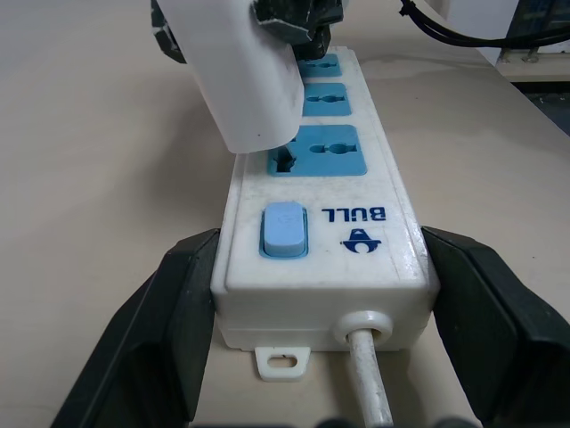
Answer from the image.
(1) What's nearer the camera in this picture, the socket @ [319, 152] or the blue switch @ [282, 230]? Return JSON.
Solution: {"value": "blue switch"}
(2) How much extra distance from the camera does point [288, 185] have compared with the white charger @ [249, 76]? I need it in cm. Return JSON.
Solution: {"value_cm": 2.4}
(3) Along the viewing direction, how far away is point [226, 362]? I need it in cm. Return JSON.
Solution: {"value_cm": 10.3}
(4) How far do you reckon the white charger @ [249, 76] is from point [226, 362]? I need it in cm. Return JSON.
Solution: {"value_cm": 8.0}
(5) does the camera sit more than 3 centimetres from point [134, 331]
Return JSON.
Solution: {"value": true}
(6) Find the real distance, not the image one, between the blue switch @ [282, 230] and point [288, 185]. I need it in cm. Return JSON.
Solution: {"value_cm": 2.3}
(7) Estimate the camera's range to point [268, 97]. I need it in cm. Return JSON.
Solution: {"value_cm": 9.0}
